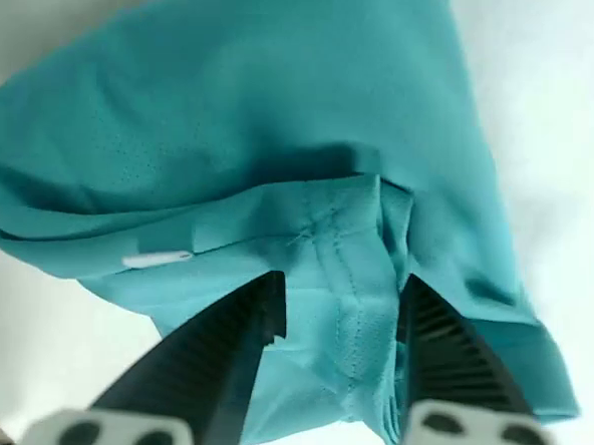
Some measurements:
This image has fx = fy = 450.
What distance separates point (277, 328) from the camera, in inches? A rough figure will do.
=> Point (277, 328) sits about 5 inches away.
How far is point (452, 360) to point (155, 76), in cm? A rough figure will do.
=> The distance is about 10 centimetres.
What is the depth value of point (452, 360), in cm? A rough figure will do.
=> Depth: 9 centimetres.
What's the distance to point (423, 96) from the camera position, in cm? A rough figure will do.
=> It's 12 centimetres away.
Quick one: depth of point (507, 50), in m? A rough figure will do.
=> Roughly 0.13 metres from the viewpoint.
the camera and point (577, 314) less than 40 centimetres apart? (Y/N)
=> Y
